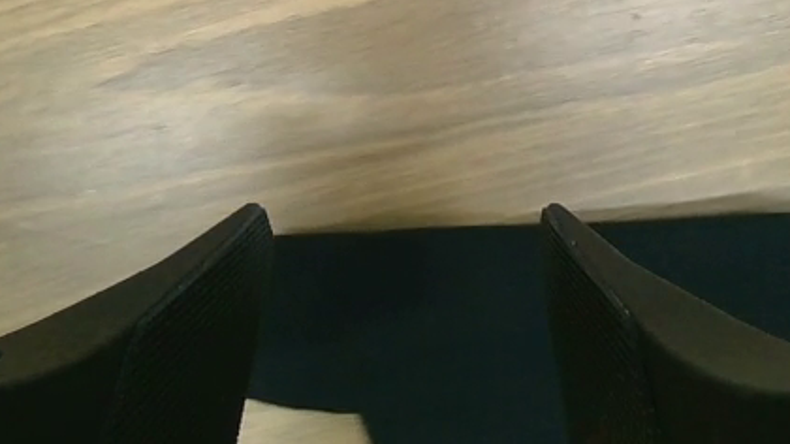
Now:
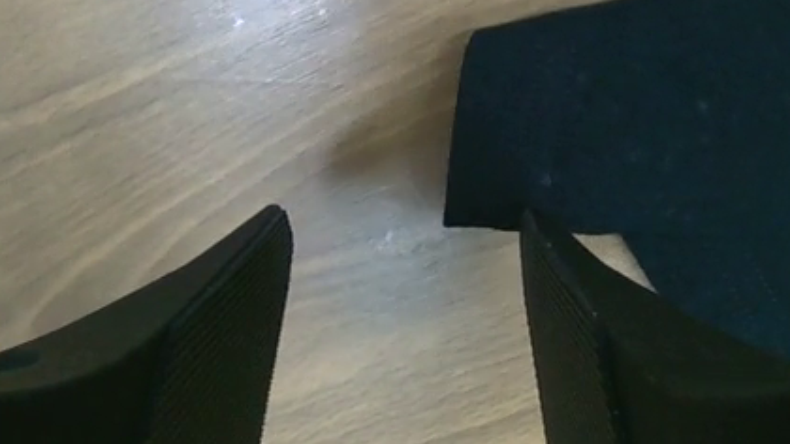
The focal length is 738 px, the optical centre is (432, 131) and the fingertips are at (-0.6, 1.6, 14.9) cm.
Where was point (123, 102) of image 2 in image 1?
out of view
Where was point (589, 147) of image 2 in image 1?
[340, 339]
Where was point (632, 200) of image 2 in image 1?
[365, 386]
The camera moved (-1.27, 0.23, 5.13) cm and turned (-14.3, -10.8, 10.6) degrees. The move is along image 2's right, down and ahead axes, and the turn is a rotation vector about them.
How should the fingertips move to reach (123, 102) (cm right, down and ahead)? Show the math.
Same point in image 1: out of view, so can't triangulate
Depth by eye ≈ 16.7 cm
Right of the camera = (x - centre x) × depth / focal length = (123 - 432) × 16.7 / 738 = -7.0 cm
Down from the camera = (y - centre y) × depth / focal length = (102 - 131) × 16.7 / 738 = -0.7 cm
From the fingertips = (right, down, depth) - fingertips = (-7.0, -0.7, 16.7) - (-0.6, 1.6, 14.9) = (-6.4, -2.3, 1.8) cm
Would the fingertips close on that exact spot? no
